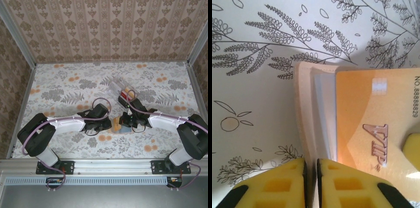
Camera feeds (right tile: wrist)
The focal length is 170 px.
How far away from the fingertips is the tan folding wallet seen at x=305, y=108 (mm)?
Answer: Around 32 millimeters, I'd say.
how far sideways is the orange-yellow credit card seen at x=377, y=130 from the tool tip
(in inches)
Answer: Just about 1.6 inches to the right.
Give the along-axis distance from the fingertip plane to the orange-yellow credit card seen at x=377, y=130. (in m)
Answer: About 0.019 meters.
